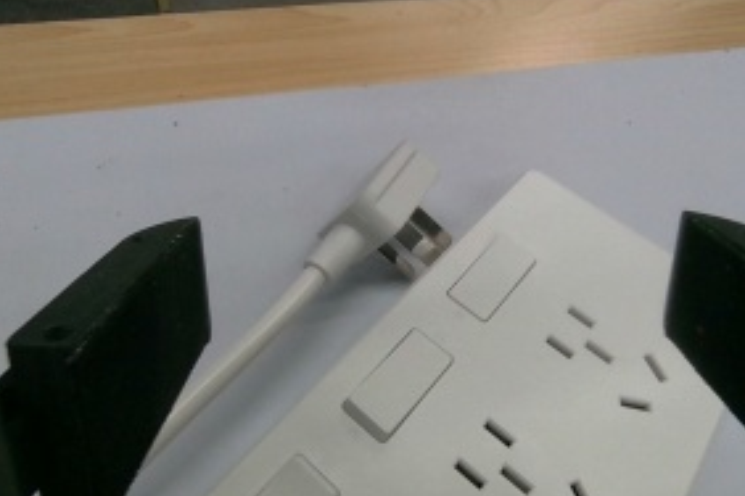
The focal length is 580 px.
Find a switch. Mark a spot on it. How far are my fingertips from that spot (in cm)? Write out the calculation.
Where the fingertips would meet: pixel (427, 249), depth ≈ 11.4 cm
Switch: pixel (392, 389), depth ≈ 14.3 cm
Ahead = object depth − fingertip depth = 14.3 − 11.4 = 2.9 cm
Right of the fingertips ≈ -0.6 cm
Down from the fingertips ≈ 3.7 cm
Straight-line distance = √(ahead² + right² + down²) = √(2.9² + (-0.6)² + 3.7²) = 4.7 cm
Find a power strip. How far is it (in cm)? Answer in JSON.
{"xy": [516, 410], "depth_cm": 14.5}
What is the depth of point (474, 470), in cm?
13.5
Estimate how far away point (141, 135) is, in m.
0.22
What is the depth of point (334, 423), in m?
0.14
